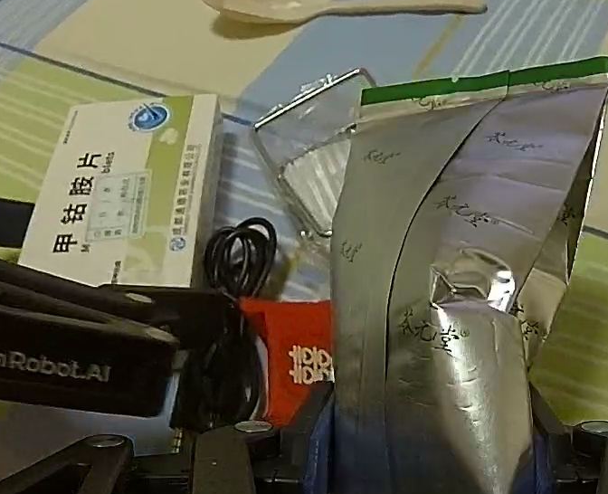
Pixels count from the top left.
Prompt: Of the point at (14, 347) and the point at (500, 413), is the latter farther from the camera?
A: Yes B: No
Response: B

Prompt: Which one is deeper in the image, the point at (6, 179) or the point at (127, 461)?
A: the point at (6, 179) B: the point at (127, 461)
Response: A

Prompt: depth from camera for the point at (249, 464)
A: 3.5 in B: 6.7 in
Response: A

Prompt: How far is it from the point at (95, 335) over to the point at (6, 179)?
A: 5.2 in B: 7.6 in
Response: B

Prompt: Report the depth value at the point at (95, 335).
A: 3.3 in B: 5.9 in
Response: B

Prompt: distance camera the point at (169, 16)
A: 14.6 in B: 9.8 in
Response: A

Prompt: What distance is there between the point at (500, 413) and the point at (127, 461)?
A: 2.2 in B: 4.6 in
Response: A

